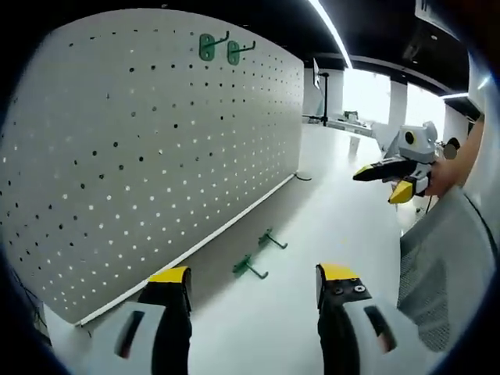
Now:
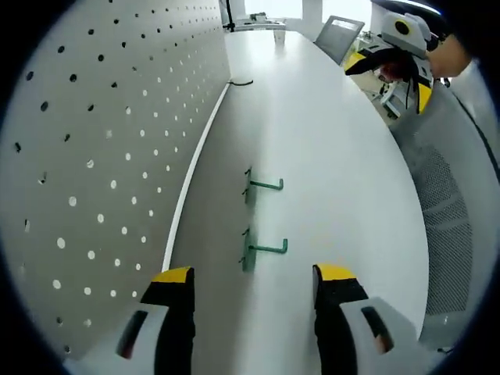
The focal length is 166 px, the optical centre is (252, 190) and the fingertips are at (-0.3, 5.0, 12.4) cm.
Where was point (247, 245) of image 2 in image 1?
[244, 262]
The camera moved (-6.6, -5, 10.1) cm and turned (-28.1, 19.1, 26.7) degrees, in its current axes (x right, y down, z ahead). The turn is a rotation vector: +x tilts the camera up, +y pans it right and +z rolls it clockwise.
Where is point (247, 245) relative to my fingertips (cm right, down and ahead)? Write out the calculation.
In image 1: (244, 262)
Lens distortion: too large to triangulate
Depth: about 16.1 cm
Right of the camera: about -0.4 cm
Down from the camera: about 5.5 cm
Offset = (right, down, depth) - fingertips = (-0.4, 5.5, 16.1) - (-0.3, 5.0, 12.4) = (-0.1, 0.5, 3.7) cm
Is that point where the fingertips would close? no
